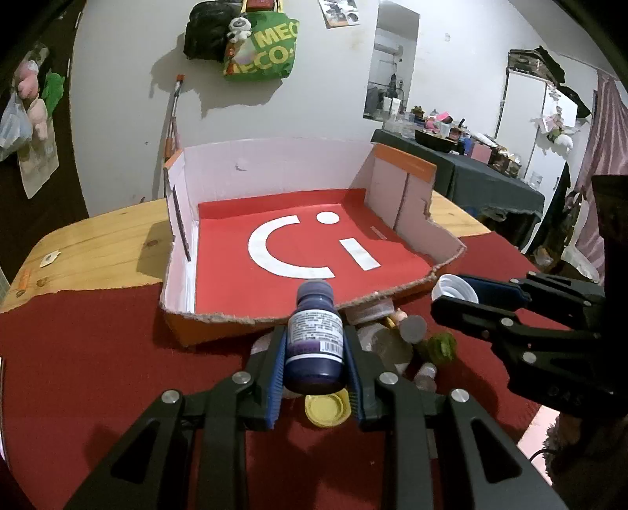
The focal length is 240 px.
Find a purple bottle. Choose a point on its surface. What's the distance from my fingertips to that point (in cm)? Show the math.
Where the fingertips would meet: at (314, 334), depth ≈ 13.1 cm
Purple bottle: at (314, 365), depth ≈ 9.0 cm
Forward = object depth − fingertip depth = 9.0 − 13.1 = -4.1 cm
Right of the fingertips ≈ 0.0 cm
Down from the fingertips ≈ 0.2 cm
Distance = √(forward² + right² + down²) = √((-4.1)² + 0.0² + 0.2²) = 4.1 cm
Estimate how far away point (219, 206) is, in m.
0.301
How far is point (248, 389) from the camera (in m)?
0.074
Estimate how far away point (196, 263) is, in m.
0.241
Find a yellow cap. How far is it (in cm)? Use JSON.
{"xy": [325, 411], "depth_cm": 14.1}
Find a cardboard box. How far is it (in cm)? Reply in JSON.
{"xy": [371, 192], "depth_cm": 36.8}
